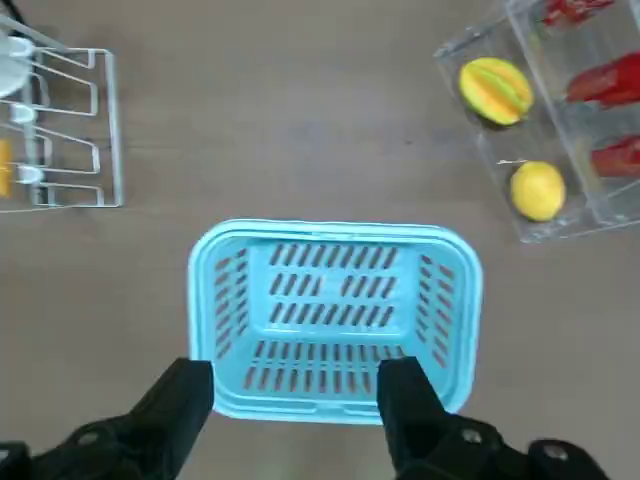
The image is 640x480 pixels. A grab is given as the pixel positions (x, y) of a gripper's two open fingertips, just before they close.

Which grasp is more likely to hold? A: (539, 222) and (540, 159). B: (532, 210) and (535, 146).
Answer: A

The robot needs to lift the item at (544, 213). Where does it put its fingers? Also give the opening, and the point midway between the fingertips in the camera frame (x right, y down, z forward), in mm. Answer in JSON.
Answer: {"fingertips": [[529, 222], [537, 159]], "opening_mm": 90, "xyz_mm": [303, -76, 554]}

